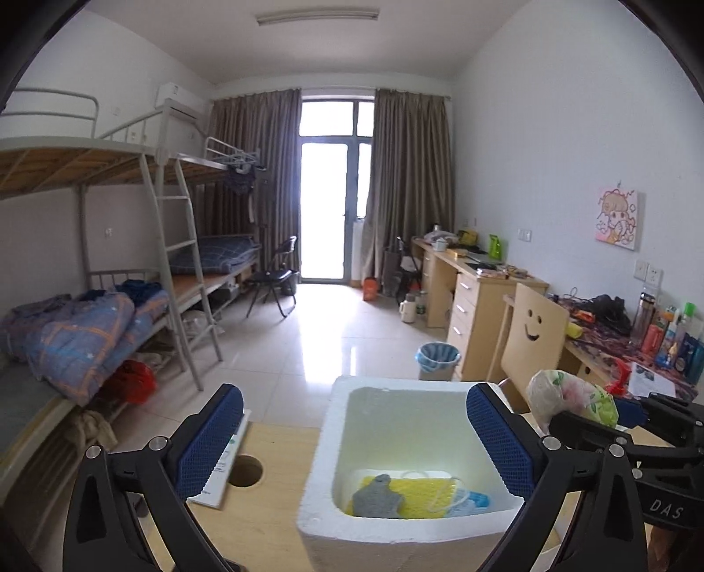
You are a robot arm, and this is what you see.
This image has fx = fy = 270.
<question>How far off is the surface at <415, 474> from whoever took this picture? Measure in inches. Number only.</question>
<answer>11.1</answer>
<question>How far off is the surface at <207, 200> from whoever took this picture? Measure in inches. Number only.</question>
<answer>124.6</answer>
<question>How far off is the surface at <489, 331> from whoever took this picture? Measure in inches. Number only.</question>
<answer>61.5</answer>
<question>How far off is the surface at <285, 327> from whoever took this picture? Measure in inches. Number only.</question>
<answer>95.1</answer>
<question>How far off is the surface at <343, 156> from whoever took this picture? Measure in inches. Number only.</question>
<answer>125.4</answer>
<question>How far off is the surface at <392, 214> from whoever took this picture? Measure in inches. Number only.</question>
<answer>127.5</answer>
